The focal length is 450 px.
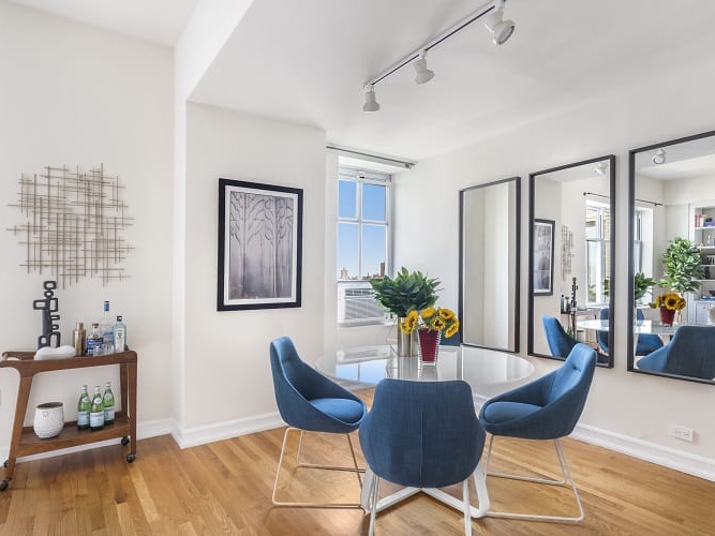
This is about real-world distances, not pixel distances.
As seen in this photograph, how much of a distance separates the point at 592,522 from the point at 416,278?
155cm

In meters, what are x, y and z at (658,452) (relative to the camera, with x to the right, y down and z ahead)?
(2.00, 1.23, 2.91)

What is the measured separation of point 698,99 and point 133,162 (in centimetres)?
390

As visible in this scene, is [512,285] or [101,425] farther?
[512,285]

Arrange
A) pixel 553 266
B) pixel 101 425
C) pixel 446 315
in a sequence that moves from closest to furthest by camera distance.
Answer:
pixel 446 315, pixel 101 425, pixel 553 266

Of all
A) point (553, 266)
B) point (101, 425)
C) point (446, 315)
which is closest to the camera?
point (446, 315)

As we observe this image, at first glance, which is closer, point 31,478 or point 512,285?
point 31,478

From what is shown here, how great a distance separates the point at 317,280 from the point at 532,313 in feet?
6.12

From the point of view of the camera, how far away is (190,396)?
3330 millimetres

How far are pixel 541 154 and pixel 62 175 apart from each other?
144 inches

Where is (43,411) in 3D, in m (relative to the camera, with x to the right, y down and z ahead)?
(-1.96, 0.89, 2.81)

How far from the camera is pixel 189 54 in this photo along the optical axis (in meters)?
3.13

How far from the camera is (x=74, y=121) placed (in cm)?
317

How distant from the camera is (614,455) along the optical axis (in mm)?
3067

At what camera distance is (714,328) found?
8.85 ft

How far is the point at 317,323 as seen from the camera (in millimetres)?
3945

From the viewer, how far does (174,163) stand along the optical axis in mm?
3557

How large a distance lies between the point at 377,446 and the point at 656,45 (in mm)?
2647

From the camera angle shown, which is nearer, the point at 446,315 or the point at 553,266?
the point at 446,315

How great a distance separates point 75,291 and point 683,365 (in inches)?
162

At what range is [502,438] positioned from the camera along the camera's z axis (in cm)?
337

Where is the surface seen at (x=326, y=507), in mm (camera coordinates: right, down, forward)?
(-167, 1291, 2402)

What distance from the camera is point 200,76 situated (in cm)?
288
